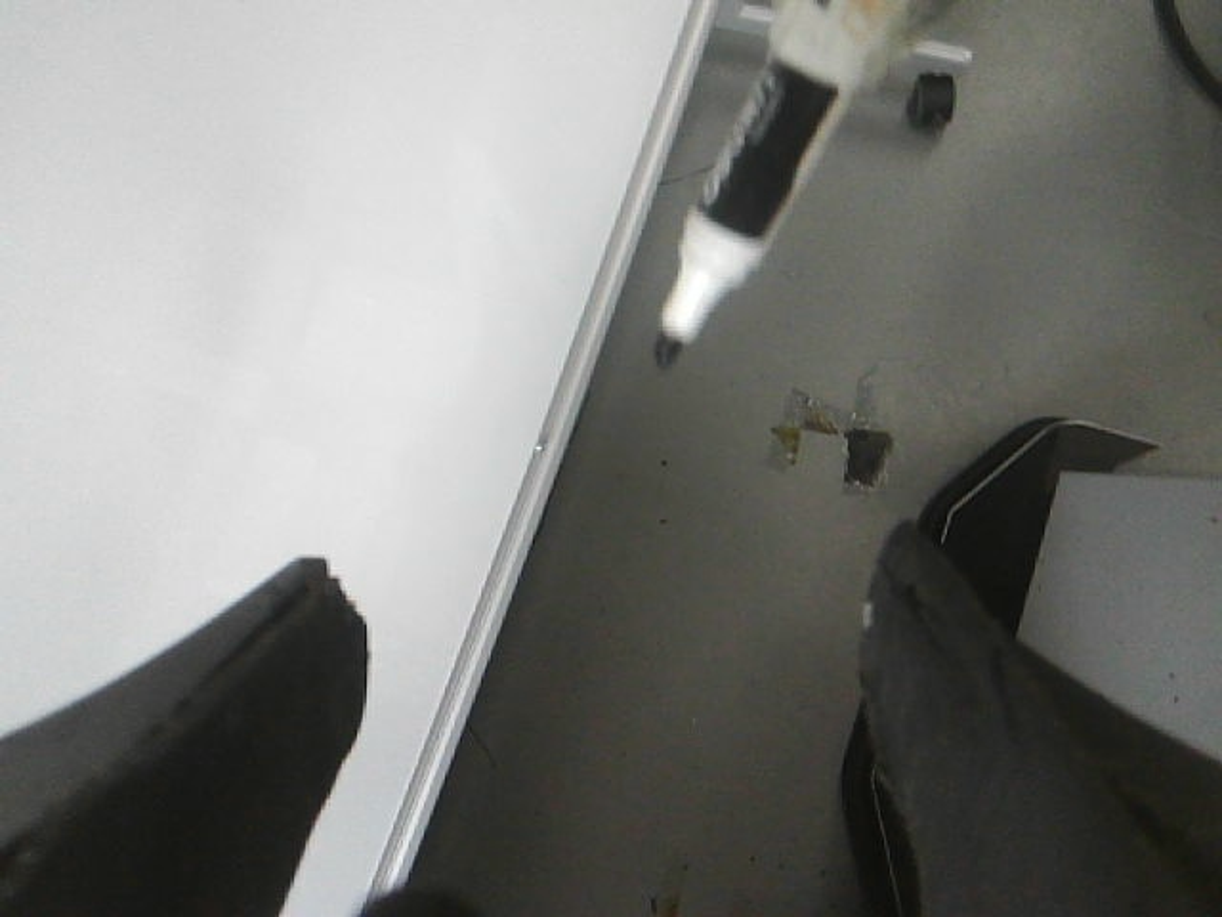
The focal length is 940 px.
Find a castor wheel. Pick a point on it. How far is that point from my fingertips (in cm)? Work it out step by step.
Where the fingertips would meet: pixel (609, 687), depth ≈ 11.6 cm
Castor wheel: pixel (930, 96), depth ≈ 103.9 cm
Forward = object depth - fingertip depth = 103.9 - 11.6 = 92.3 cm
Right of the fingertips ≈ 34.9 cm
Down from the fingertips ≈ -38.7 cm
Distance = √(forward² + right² + down²) = √(92.3² + 34.9² + (-38.7)²) = 106.0 cm
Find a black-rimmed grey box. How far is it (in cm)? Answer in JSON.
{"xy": [1108, 554], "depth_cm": 69.5}
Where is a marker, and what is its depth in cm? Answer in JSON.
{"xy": [764, 151], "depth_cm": 15.6}
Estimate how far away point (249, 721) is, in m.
0.086
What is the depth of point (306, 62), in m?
0.314
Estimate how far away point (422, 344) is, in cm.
37.1
